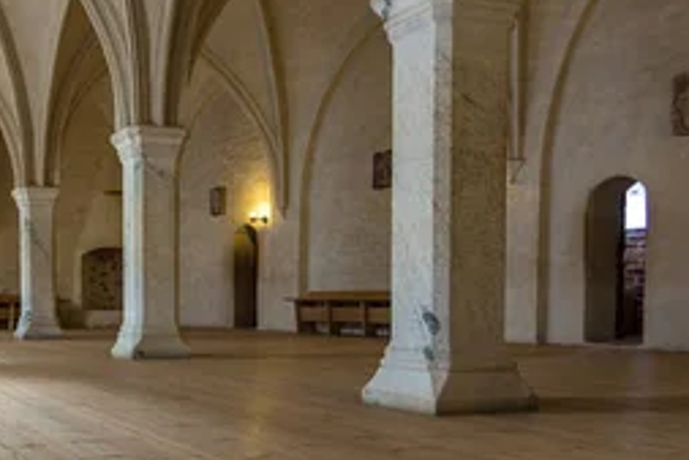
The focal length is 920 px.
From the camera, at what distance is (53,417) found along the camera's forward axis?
5.37 m

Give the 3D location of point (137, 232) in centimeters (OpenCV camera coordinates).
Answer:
(-238, 4, 1041)

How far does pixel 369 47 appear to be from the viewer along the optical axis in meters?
17.2

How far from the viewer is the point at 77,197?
2153cm

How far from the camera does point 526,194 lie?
560 inches

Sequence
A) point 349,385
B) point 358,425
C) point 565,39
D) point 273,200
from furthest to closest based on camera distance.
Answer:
1. point 273,200
2. point 565,39
3. point 349,385
4. point 358,425

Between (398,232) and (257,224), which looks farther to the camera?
(257,224)

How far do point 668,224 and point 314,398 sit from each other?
7359 mm

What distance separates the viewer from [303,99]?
17.9 metres

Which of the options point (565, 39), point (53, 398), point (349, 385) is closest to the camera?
point (53, 398)

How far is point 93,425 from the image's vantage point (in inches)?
199

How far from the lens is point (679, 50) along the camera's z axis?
1246 cm

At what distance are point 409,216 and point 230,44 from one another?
1239 centimetres

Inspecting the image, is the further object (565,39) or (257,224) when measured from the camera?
(257,224)

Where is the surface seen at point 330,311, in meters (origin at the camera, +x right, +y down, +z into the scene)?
(-0.29, 1.40, 16.34)

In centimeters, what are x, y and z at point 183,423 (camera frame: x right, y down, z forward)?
(-92, 110, 525)

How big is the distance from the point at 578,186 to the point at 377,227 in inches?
182

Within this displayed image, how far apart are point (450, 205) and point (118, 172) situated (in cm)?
1713

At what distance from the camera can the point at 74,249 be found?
850 inches

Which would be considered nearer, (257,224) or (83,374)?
(83,374)

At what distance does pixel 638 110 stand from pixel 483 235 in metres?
7.82

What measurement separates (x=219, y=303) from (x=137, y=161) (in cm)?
1052

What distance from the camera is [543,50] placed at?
13880 mm
